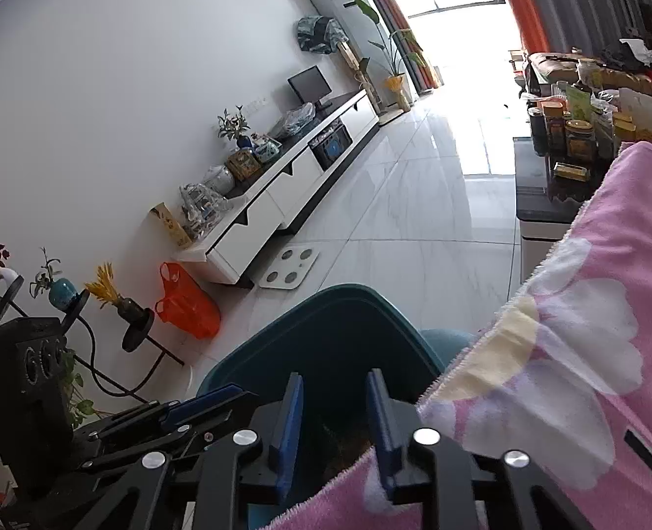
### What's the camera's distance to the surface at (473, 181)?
143.8 cm.

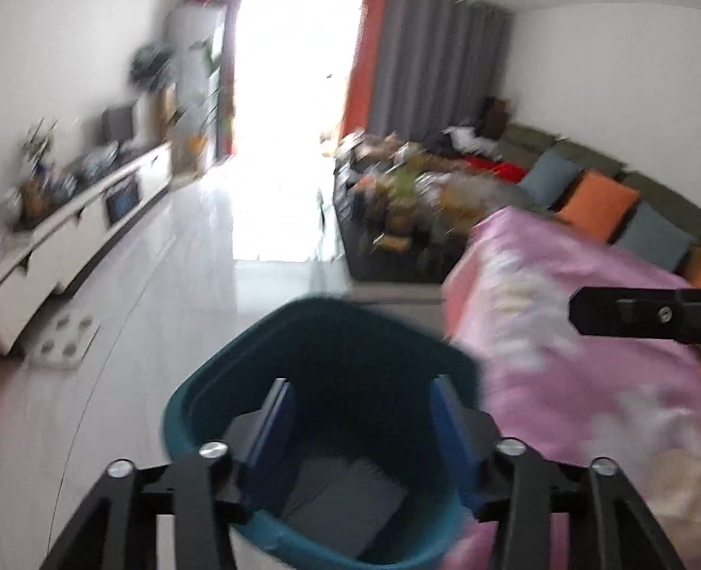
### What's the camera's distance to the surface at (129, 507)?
4.6 cm.

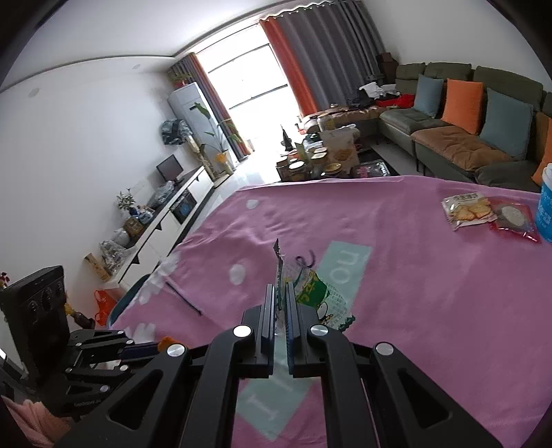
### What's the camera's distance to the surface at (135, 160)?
201.0 cm.

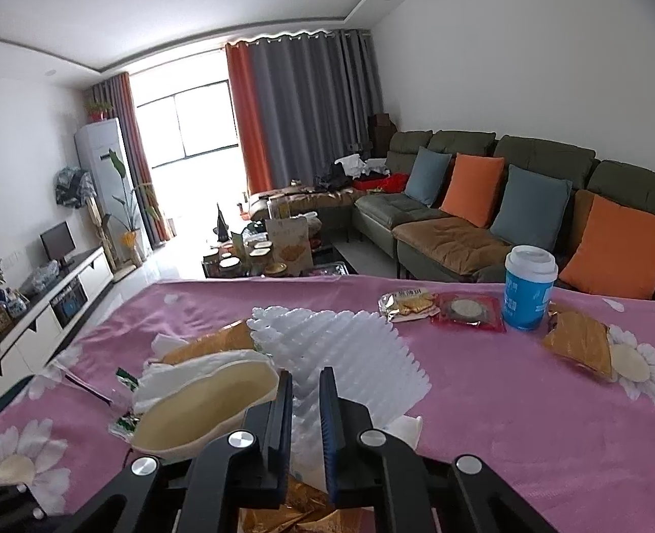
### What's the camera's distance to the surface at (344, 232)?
254.1 cm.

